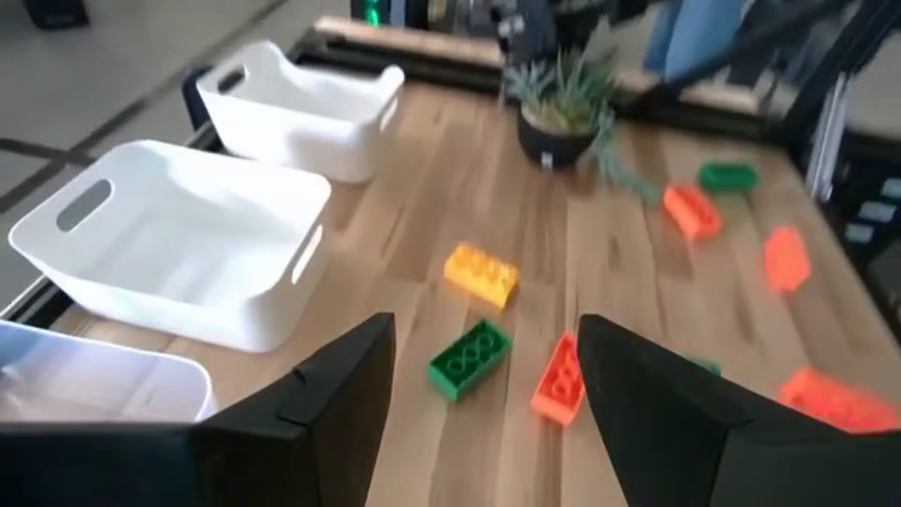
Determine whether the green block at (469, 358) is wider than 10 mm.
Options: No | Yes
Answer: Yes
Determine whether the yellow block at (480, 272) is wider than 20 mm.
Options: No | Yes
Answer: Yes
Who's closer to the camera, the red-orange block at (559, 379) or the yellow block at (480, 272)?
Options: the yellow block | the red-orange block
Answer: the red-orange block
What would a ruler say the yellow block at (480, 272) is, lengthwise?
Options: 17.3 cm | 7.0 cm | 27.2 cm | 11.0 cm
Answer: 7.0 cm
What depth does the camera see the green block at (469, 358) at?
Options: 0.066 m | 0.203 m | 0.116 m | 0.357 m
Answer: 0.357 m
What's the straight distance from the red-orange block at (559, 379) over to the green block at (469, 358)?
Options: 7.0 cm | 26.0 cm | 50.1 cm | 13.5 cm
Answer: 7.0 cm
